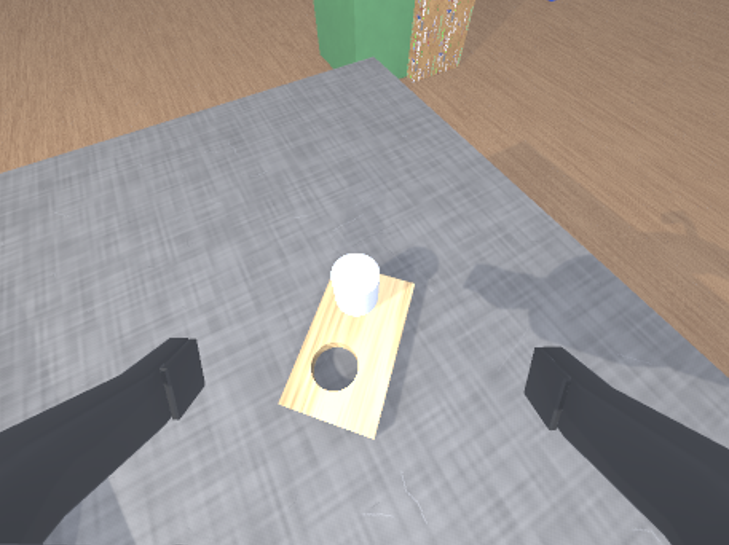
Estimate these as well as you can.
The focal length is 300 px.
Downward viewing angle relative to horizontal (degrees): 62
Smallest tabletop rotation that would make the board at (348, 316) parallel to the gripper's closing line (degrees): 74
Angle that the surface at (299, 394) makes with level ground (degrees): 0
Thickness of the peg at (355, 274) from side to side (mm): 33
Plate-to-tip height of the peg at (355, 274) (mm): 37
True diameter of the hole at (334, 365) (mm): 33
